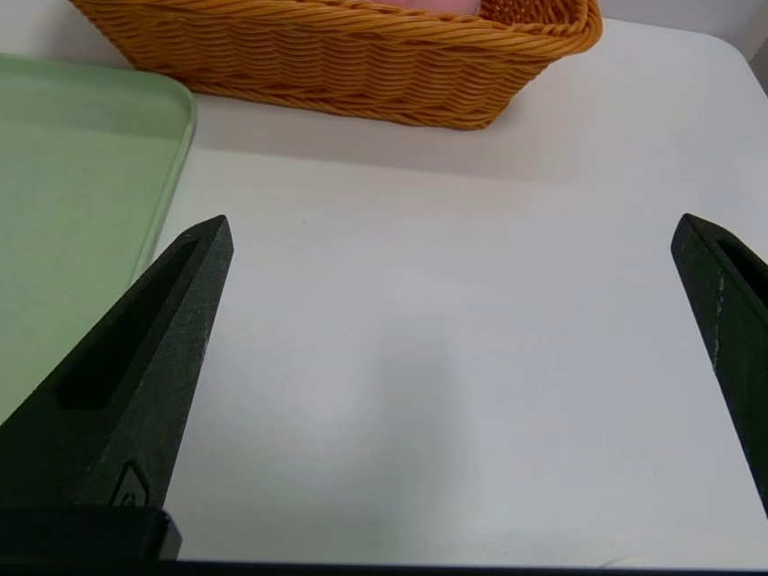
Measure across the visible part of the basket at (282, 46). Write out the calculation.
Actual size ≈ 26.6 cm
Edges: (100, 31), (600, 31)
Apparent size = 600 − 100 = 500 px
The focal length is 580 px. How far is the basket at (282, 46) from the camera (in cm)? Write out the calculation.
Depth = focal length × actual size ÷ apparent size = 580 × 26.6 ÷ 500 = 30.9 cm
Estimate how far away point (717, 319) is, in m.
0.11
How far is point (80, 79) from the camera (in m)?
0.34
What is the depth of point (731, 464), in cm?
25.6
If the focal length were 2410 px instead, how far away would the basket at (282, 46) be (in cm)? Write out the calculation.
Depth = focal length × actual size ÷ apparent size = 2410 × 26.6 ÷ 500 = 128.2 cm
